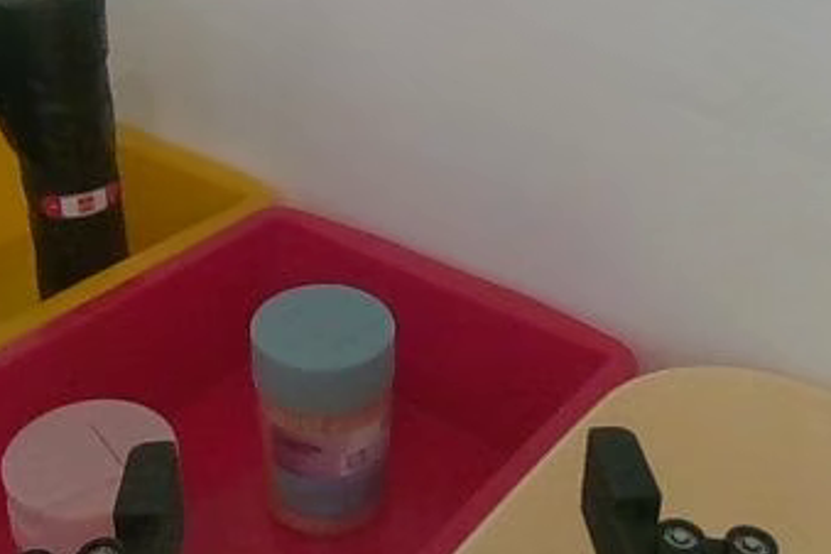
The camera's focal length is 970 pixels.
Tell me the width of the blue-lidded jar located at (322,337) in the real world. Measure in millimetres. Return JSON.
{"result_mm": 43}

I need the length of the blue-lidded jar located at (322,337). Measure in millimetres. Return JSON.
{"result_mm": 88}

